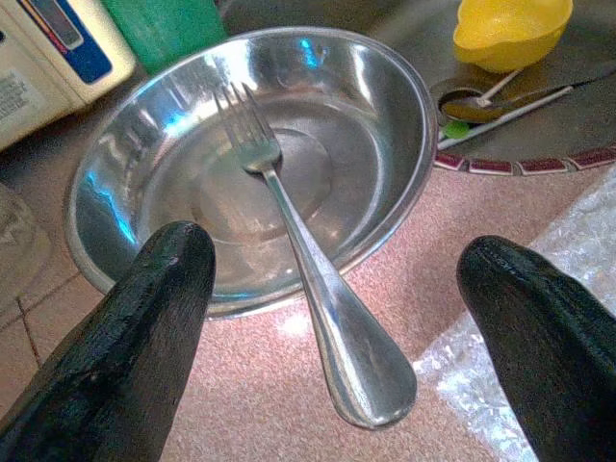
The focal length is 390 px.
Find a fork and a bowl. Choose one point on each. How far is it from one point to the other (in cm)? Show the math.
Fork: at (371, 380), depth ≈ 9.3 cm
Bowl: at (347, 106), depth ≈ 20.8 cm
Offset across the image ≈ 10.3 cm
Depth offset = 20.8 - 9.3 = 11.5 cm
Distance = √(offset across the image² + depth offset²) = √(10.3² + 11.5²) = 15.4 cm
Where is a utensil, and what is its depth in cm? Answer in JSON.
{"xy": [475, 110], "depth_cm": 39.5}
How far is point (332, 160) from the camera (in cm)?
19.8
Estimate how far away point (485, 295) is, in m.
0.089
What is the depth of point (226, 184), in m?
0.201
